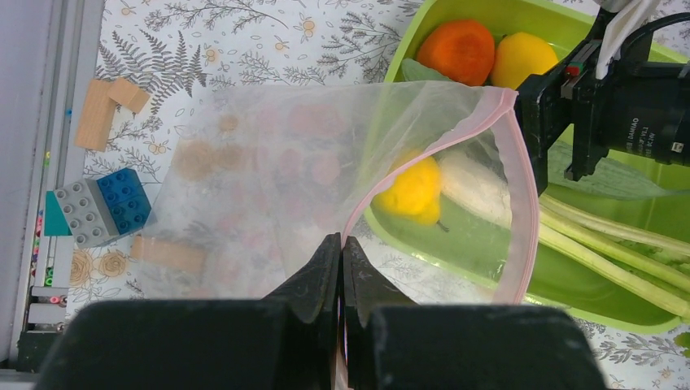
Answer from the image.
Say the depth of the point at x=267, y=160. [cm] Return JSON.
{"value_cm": 39.4}
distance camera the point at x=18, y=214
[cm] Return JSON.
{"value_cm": 40.0}
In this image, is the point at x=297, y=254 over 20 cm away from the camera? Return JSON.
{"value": true}
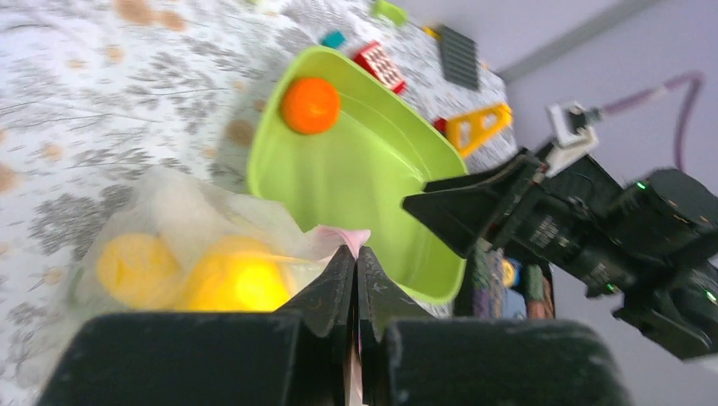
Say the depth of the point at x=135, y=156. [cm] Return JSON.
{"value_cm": 38.4}
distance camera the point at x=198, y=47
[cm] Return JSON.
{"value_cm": 46.1}
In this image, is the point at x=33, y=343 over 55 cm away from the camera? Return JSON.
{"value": false}
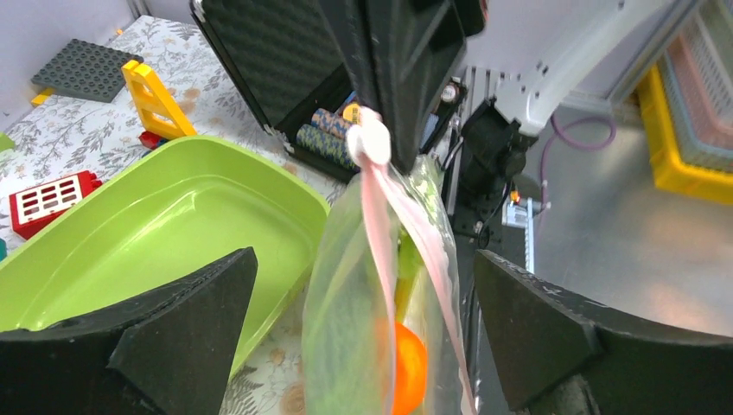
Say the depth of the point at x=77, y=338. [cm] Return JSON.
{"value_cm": 6.1}
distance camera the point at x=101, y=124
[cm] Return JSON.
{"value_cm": 61.9}
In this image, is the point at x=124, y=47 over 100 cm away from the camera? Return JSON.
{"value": false}
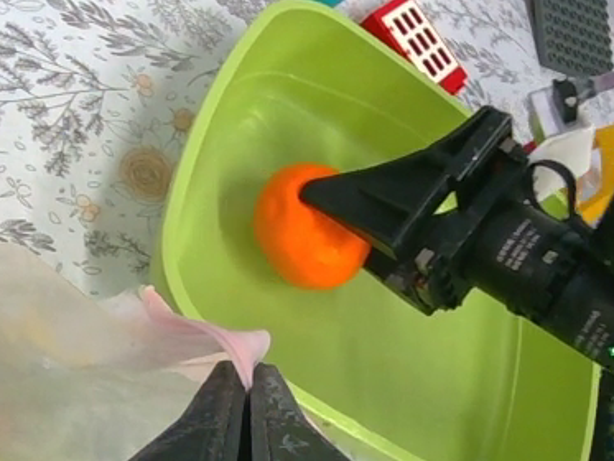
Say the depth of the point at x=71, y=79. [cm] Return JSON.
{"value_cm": 46.2}
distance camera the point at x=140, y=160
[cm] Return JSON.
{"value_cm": 47.2}
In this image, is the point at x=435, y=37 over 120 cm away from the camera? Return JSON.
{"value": false}
